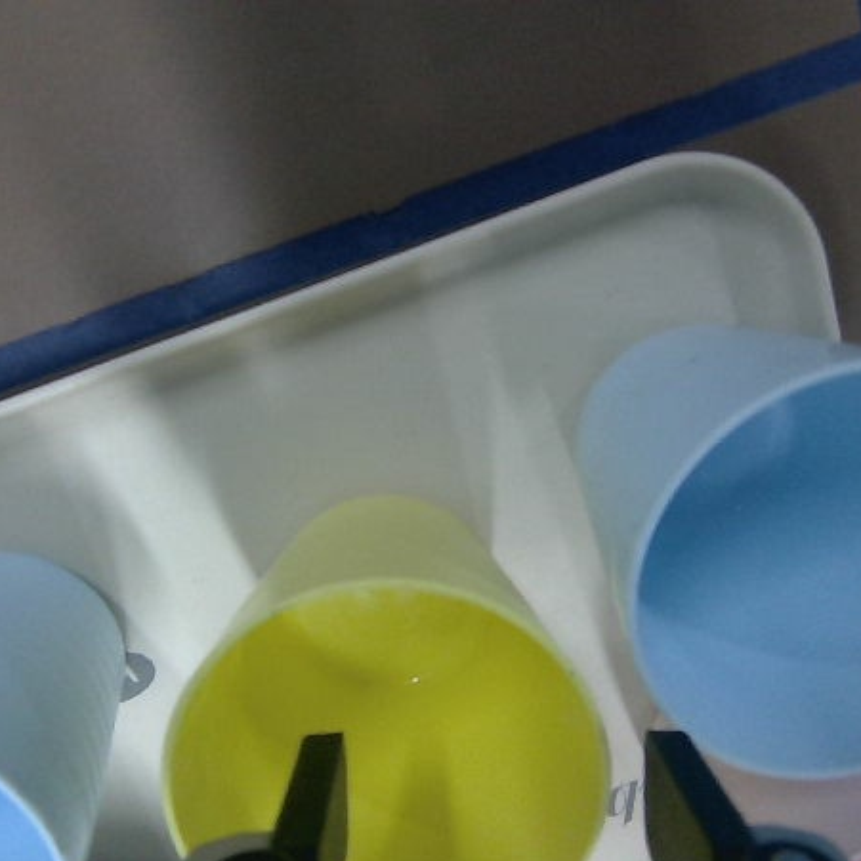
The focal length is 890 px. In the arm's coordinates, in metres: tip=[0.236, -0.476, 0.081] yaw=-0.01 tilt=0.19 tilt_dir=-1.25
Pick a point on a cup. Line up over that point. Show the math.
Cup: pixel (388, 634)
Going straight down, the gripper lands at: (461, 623)
Offset right in the picture ≈ -0.018 m
Offset up in the picture ≈ -0.004 m
Picture right, in the arm's axes = (cos(yaw), sin(yaw)) = (cos(-0.01), sin(-0.01)) = (1.000, -0.010)
Picture up, in the arm's axes = (-sin(yaw), cos(yaw)) = (0.010, 1.000)
Move = offset right × picture right + offset up × picture up = -0.018 × (1.000, -0.010) + (-0.004) × (0.010, 1.000) = (-0.018, -0.004) m
Target = tip + move = (0.236, -0.476) + (-0.018, -0.004) = (0.218, -0.480) m
Length of the move = √((-0.018)² + (-0.004)²) = 0.018 m
Lined up already (within 0.02 m)? 0.018 < 0.02, so yes
